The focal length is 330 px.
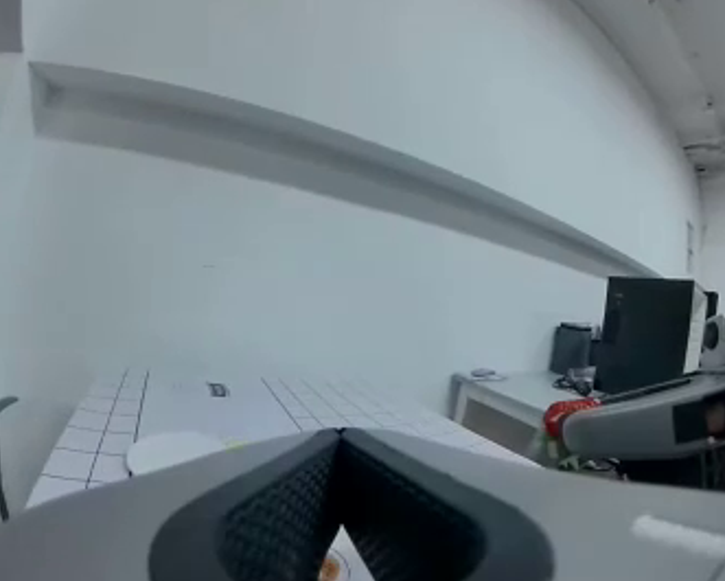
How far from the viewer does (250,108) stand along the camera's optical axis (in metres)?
0.766

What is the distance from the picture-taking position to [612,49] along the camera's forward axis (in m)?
1.889

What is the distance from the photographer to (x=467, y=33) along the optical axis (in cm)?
109.9

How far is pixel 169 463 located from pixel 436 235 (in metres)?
1.102

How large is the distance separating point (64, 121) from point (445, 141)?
1.172m

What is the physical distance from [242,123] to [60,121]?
1.695 feet

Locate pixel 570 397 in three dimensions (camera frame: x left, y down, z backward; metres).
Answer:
(-0.784, 0.410, -1.118)

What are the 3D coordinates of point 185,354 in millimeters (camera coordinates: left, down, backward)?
(491, 182, -843)

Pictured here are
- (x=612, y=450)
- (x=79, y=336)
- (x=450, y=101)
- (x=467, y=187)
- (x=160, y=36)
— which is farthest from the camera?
(x=467, y=187)

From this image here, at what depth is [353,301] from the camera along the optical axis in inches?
42.60

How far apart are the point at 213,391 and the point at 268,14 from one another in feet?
3.313

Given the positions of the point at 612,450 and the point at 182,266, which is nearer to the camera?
the point at 612,450

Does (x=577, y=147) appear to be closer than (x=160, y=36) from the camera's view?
No

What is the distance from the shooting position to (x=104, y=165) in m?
0.698

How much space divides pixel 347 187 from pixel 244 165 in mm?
334

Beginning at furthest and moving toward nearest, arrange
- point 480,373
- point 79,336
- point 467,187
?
point 480,373, point 467,187, point 79,336

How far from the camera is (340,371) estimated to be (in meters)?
1.079

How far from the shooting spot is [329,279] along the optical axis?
1036 mm

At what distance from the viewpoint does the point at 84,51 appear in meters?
0.521

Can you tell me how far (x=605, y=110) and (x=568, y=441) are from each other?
2517 mm

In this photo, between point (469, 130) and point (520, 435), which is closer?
point (469, 130)

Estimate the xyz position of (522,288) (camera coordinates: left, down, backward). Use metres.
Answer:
(-0.769, -0.006, -1.513)

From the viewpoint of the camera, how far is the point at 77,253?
2.253ft
